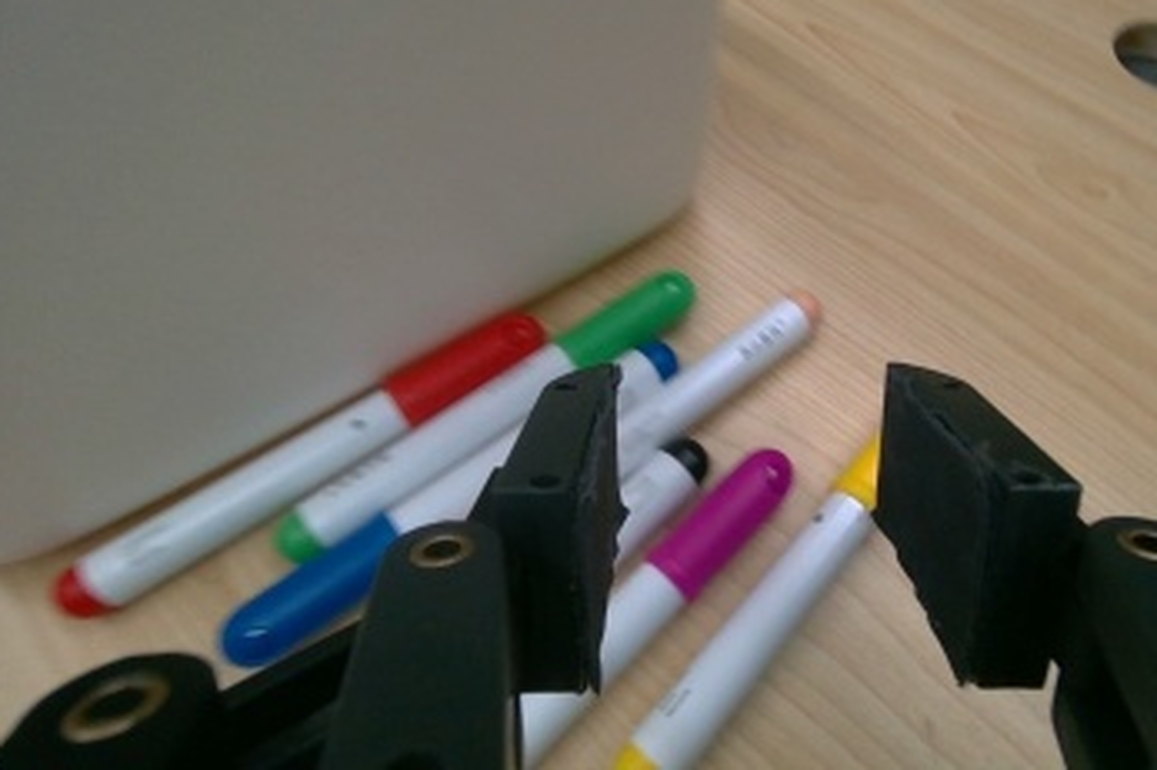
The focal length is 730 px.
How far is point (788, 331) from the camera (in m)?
0.22
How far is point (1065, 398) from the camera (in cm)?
22.5
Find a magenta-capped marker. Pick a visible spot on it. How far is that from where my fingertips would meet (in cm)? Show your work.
Where the fingertips would meet: pixel (746, 412), depth: about 11.2 cm
Magenta-capped marker: pixel (735, 508), depth: about 18.9 cm
Ahead = object depth - fingertip depth = 18.9 - 11.2 = 7.7 cm
Right of the fingertips: about 0.3 cm
Down from the fingertips: about 3.0 cm
Distance = sqrt(ahead^2 + right^2 + down^2) = sqrt(7.7^2 + 0.3^2 + 3.0^2) = 8.3 cm
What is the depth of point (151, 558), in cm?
17.8
